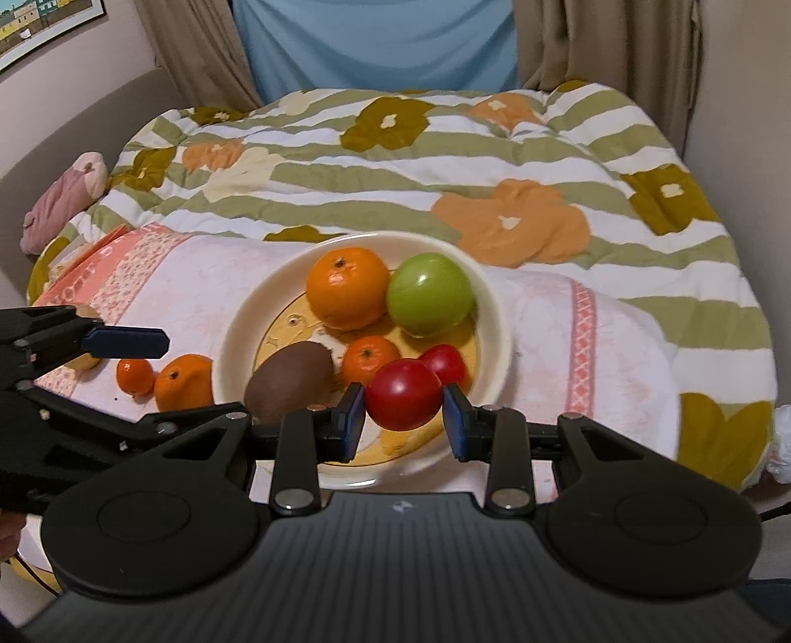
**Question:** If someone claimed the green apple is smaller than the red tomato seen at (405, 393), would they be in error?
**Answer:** yes

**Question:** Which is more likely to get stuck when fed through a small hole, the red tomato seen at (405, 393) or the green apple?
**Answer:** the green apple

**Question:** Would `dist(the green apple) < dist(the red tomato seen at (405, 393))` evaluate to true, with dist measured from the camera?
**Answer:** no

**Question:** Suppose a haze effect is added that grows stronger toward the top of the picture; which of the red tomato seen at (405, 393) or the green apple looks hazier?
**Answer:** the green apple

